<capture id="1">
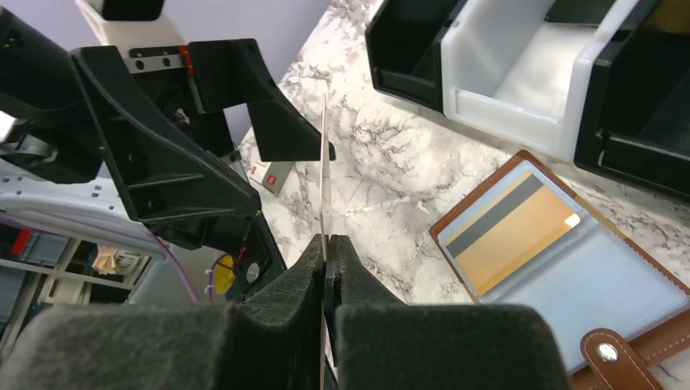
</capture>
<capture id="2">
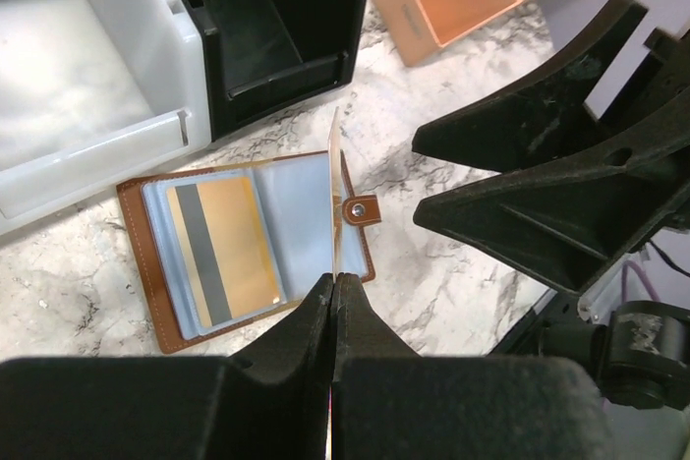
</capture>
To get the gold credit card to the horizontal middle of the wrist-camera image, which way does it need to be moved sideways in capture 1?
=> Left
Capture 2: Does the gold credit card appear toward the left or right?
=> Left
